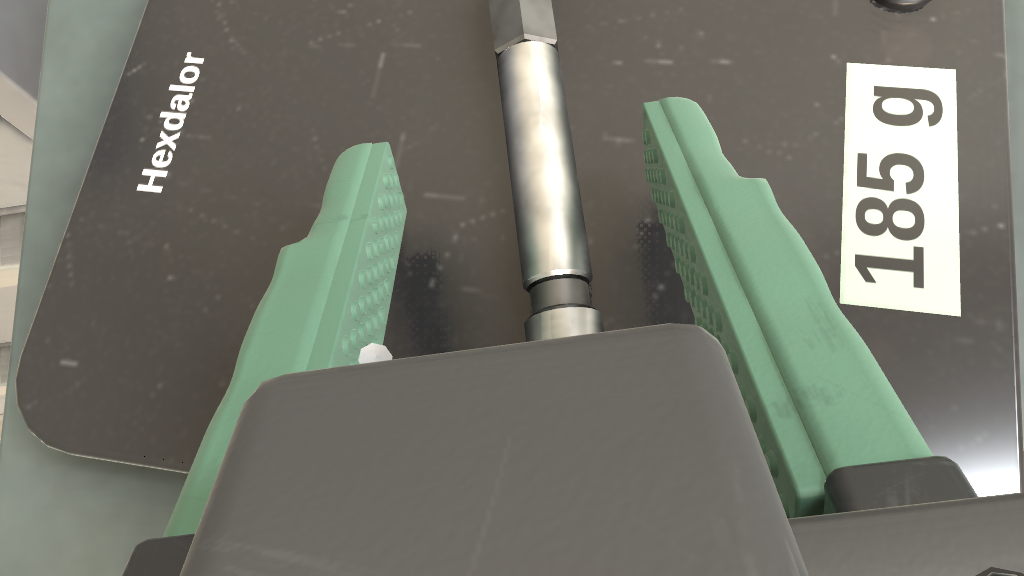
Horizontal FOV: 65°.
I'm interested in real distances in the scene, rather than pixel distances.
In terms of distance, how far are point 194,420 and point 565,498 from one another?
157 millimetres

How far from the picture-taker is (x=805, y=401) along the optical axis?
0.086 meters

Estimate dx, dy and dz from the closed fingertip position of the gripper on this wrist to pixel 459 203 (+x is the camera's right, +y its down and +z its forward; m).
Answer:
(-0.014, 0.007, 0.022)

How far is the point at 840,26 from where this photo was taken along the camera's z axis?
19.3 centimetres

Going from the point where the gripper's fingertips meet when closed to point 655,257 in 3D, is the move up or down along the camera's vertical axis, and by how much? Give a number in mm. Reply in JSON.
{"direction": "down", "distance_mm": 20}

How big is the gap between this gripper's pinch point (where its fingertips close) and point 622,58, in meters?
0.049

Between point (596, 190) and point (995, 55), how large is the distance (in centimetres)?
9.7

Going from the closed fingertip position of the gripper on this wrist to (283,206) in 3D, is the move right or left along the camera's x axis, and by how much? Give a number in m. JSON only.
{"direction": "left", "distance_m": 0.057}

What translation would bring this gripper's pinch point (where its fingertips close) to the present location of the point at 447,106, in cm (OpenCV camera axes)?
(-1.8, -1.8, 3.1)

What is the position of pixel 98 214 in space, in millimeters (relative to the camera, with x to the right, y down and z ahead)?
(-102, -18, 199)

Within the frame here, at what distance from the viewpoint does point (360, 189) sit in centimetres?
14.7

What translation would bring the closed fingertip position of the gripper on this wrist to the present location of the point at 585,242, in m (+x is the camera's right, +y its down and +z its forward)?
(0.014, 0.017, 0.004)

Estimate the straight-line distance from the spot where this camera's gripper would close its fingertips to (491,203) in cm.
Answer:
2.3

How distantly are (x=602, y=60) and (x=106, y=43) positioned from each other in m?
0.150

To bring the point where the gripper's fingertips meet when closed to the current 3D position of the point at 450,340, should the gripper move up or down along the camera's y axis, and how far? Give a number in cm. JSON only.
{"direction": "down", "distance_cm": 3.8}

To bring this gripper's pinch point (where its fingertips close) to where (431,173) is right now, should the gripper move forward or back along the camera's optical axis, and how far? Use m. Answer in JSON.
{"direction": "forward", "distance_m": 0.026}

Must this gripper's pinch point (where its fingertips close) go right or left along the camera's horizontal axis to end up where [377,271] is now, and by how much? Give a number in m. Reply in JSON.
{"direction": "left", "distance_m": 0.024}

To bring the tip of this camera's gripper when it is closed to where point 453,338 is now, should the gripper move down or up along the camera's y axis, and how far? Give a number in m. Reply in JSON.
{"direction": "down", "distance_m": 0.038}

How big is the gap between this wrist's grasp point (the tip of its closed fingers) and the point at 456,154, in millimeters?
31

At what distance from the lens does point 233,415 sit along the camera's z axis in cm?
9.9
